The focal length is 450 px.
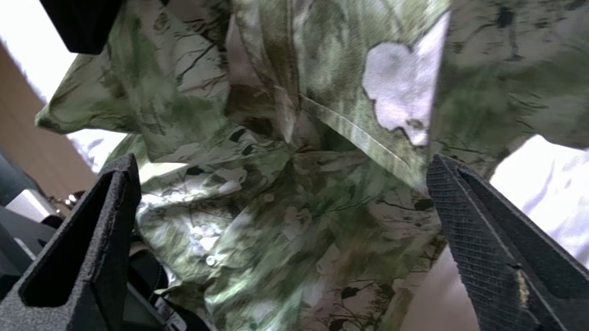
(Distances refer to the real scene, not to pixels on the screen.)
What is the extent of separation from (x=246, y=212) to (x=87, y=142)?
0.251m

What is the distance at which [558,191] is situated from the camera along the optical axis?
0.509 m

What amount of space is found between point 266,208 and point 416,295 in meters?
0.200

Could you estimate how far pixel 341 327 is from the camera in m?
0.516

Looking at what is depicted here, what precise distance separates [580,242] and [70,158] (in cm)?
124.3

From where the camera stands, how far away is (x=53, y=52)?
62.3 cm

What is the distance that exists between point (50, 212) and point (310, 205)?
323 mm

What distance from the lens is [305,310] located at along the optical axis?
52.7 cm

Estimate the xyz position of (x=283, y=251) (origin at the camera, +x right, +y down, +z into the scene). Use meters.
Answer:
(-0.015, 0.105, 0.541)

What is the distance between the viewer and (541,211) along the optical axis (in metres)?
0.508

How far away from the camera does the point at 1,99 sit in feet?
4.324

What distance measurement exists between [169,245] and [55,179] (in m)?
0.874

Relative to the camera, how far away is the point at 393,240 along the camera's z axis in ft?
1.714

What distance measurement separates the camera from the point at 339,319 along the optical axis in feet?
1.699

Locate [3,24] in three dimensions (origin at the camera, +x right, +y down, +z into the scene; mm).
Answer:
(-451, -219, 656)

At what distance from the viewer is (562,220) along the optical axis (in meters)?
0.503

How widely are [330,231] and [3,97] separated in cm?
127.0

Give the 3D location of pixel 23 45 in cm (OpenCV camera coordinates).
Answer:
(-40.8, -18.2, 64.1)
